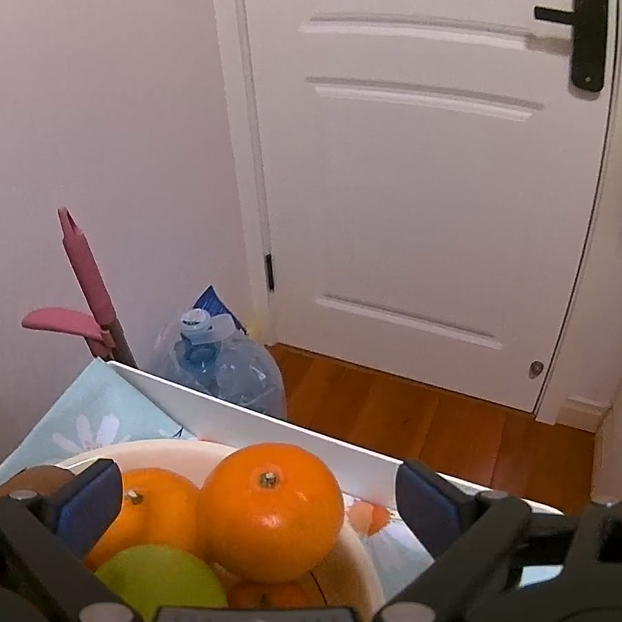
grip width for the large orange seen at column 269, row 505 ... 6 cm
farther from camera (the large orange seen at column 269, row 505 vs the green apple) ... the large orange
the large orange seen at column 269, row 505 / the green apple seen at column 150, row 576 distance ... 5 cm
